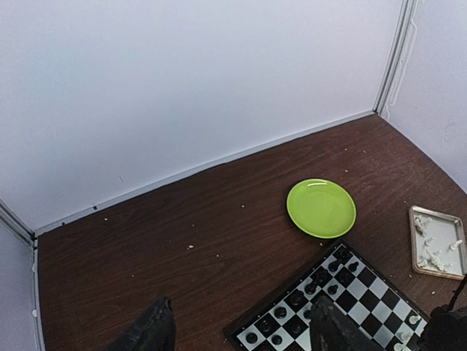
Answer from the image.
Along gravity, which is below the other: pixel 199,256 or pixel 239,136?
Pixel 199,256 is lower.
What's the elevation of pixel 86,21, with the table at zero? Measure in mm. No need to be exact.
Its height is 380 millimetres.
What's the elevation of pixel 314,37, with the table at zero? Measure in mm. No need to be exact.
It's 270 millimetres up.
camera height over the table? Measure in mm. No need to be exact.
It's 419 millimetres up.
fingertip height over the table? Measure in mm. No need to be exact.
The drop is 314 millimetres.
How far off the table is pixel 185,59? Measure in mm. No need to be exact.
It's 260 millimetres up.
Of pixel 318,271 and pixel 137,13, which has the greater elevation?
Pixel 137,13 is higher.
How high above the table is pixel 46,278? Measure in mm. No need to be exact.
It's 0 millimetres up.
